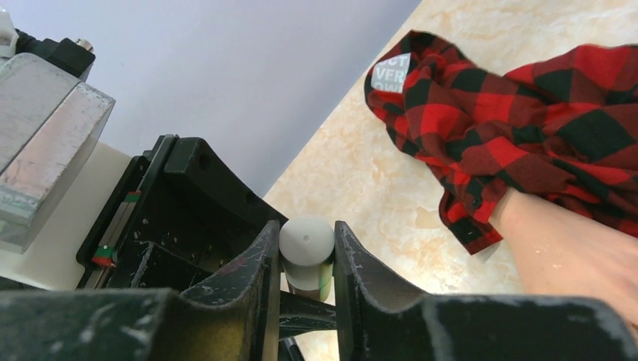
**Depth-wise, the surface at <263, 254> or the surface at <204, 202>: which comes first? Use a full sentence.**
Of the surface at <263, 254> and the surface at <204, 202>, nearest the camera position is the surface at <263, 254>.

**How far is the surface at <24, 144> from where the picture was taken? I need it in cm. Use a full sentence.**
The surface at <24, 144> has a depth from the camera of 7.6 cm.

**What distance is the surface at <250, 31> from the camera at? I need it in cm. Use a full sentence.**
The distance from the camera to the surface at <250, 31> is 58.5 cm.

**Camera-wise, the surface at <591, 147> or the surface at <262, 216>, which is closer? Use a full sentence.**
The surface at <591, 147> and the surface at <262, 216> differ in depth, and the closer of them is the surface at <262, 216>.

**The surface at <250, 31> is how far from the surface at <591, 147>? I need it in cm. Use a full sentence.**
The segment joining the surface at <591, 147> and the surface at <250, 31> has a length of 53.4 cm.

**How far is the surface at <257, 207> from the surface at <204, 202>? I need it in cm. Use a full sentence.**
As the crow flies, the surface at <257, 207> to the surface at <204, 202> is 2.8 cm.

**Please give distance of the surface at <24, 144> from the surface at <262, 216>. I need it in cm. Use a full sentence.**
The distance separating the surface at <24, 144> and the surface at <262, 216> is roughly 10.3 cm.

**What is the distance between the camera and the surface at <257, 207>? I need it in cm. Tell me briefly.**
The camera depth at the surface at <257, 207> is 16.7 cm.

